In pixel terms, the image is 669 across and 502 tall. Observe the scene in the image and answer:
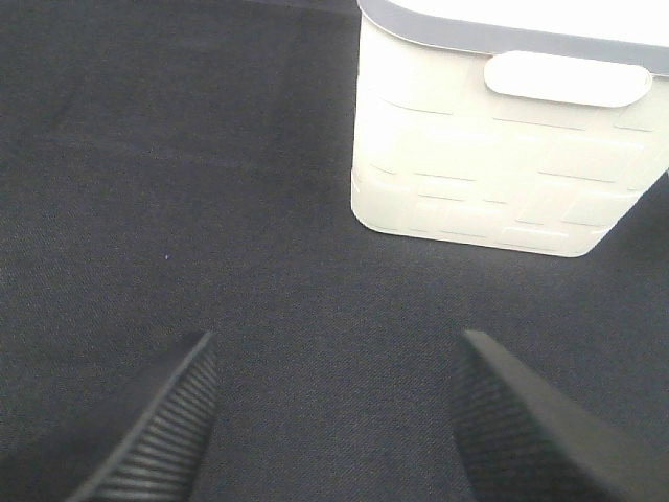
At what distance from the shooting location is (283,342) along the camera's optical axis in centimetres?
38.8

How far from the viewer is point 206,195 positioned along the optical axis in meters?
0.469

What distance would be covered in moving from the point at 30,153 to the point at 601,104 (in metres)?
0.468

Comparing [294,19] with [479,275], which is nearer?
[479,275]

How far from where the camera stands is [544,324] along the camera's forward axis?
414 mm

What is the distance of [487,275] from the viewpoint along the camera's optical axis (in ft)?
1.442

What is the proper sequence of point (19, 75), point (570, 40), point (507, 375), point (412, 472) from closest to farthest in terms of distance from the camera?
point (507, 375) → point (570, 40) → point (412, 472) → point (19, 75)

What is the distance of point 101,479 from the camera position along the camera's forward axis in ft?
0.220

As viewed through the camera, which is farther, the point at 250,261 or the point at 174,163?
the point at 174,163

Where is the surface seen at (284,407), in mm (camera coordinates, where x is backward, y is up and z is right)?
(-358, -119, -34)

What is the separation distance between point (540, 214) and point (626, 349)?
4.81 inches

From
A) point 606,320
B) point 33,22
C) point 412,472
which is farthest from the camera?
point 33,22

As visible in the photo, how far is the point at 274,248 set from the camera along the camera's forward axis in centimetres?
43.9

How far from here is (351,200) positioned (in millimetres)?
465

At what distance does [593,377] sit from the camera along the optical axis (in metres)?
0.390

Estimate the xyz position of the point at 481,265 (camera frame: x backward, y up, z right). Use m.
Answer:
(-0.446, -0.027, 0.125)

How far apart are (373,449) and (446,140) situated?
0.211m

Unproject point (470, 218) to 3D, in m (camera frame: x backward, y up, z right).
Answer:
(-0.422, 0.012, 0.110)

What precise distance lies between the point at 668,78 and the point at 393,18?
159 mm

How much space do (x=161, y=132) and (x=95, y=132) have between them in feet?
0.200

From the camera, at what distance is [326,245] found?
1.464ft

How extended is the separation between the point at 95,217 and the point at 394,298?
260mm

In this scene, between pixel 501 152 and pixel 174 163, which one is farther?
pixel 174 163
